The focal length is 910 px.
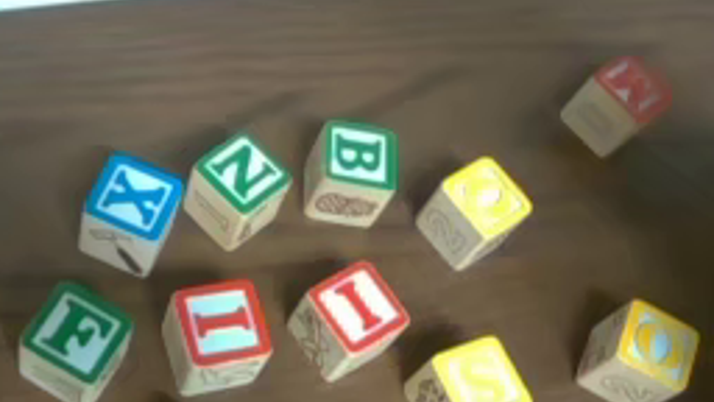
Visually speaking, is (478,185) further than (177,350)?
Yes

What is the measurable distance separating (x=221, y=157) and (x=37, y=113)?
88 millimetres

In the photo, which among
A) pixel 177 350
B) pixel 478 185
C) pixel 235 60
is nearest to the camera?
pixel 177 350

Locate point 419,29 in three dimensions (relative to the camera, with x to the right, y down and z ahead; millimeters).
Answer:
(28, -83, 470)

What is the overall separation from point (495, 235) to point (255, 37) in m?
0.15

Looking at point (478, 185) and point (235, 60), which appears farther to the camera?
point (235, 60)

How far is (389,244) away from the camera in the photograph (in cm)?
39.6

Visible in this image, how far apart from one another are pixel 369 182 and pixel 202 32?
0.388ft

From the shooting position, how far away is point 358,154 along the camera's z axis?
0.38m

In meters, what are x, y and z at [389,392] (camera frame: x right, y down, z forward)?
(0.012, 0.075, 0.360)

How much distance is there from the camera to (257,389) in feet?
1.12

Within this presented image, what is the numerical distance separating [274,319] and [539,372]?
0.369ft

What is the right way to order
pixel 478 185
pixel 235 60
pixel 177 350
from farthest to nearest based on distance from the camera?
pixel 235 60 → pixel 478 185 → pixel 177 350

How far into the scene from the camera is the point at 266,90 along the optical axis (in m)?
0.42

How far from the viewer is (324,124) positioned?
1.257 ft

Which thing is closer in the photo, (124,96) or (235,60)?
(124,96)

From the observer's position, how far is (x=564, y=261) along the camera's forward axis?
422 millimetres

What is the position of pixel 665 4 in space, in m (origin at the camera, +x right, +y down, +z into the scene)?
(0.161, -0.104, 0.536)

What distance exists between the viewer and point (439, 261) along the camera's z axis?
15.76 inches

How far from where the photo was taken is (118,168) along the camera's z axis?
0.34m

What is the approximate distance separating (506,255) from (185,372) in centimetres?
16.1

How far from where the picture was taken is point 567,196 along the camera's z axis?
44.2 cm

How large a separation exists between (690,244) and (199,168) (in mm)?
237
